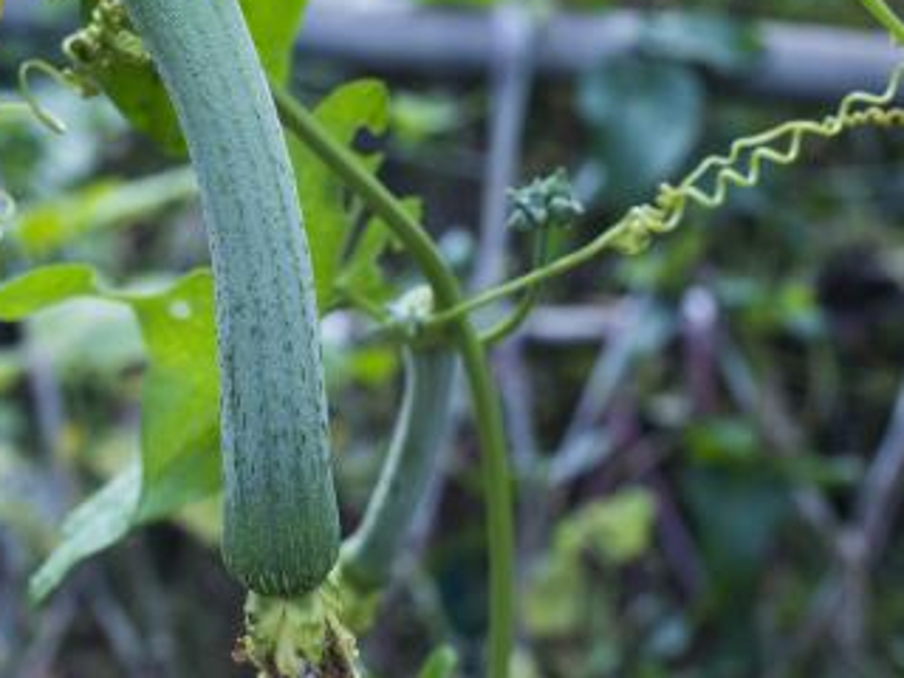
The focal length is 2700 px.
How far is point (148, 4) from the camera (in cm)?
92.9
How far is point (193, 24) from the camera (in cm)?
92.1
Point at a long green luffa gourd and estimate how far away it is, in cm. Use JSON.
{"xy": [233, 210], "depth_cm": 90.7}
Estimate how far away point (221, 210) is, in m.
0.91
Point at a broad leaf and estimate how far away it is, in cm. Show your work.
Position in the image: (162, 413)
Opposite edges: (134, 292), (139, 524)
Apparent size = sqrt((139 - 134)^2 + (524 - 292)^2) = 232 px
Real size: about 10.5 cm
Distance from the camera = focal length * real size / apparent size = 2700 * 10.5 / 232 = 122.2 cm
